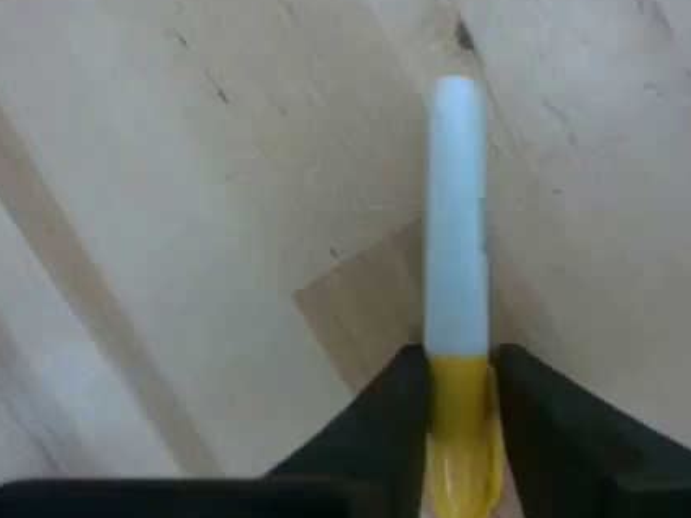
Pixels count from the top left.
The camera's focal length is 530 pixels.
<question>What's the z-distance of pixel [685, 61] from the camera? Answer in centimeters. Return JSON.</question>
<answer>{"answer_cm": 8}</answer>
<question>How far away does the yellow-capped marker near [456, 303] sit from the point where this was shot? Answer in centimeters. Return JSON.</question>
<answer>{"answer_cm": 8}</answer>
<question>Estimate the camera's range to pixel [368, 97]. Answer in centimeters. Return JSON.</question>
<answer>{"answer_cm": 9}</answer>
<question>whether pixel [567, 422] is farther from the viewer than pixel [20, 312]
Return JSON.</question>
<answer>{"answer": false}</answer>
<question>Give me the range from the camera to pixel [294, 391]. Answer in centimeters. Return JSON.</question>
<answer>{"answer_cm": 10}</answer>
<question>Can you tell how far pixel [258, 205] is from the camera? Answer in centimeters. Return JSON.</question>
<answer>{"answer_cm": 9}</answer>
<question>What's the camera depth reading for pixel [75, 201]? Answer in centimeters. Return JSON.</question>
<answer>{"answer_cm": 10}</answer>
